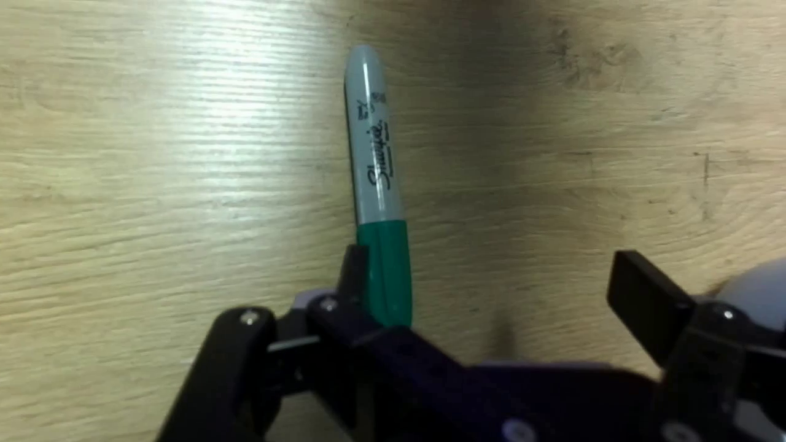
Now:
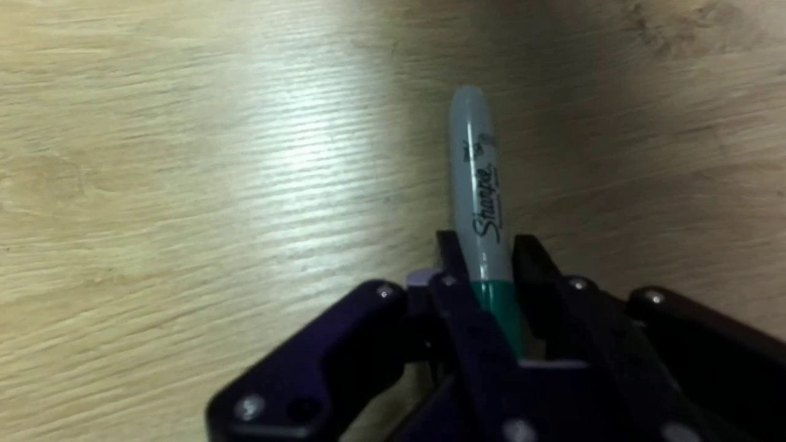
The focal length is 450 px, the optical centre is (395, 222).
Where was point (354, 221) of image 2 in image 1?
[287, 181]
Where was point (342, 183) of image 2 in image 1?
[281, 144]
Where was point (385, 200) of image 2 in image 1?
[317, 167]
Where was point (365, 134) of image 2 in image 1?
[309, 102]
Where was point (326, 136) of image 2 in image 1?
[273, 96]
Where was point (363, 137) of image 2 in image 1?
[307, 104]
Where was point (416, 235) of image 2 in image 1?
[338, 202]
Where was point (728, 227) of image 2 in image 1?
[580, 236]
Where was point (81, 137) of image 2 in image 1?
[22, 47]
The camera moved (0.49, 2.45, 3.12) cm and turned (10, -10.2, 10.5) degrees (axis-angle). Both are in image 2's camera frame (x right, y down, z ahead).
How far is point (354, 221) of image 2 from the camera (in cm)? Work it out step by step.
Match in image 1: (287, 181)
Lens distortion: small
With the camera's turn undone = (287, 181) rotated by (-10, 10.2, -10.5) degrees = (370, 272)
Parallax in y = 272 - 221 = 51 px
Pixels from centre = 272 - 222 = 50 px
Depth = (focal length * move down - pixels from centre * move ahead) / parallax = (450 * 2.45 - 50 * 3.12) / 51 = (1102.5 - 156) / 51 = 946.5 / 51 = 18.6 cm
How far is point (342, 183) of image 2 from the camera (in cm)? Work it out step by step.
Match in image 1: (281, 144)
Lens distortion: small
With the camera's turn undone = (281, 144) rotated by (-10, 10.2, -10.5) degrees = (359, 238)
Parallax in y = 238 - 183 = 55 px
Pixels from centre = 238 - 222 = 16 px
Depth = (focal length * move down - pixels from centre * move ahead) / parallax = (450 * 2.45 - 16 * 3.12) / 55 = (1102.5 - 49.92) / 55 = 1052.58 / 55 = 19.1 cm
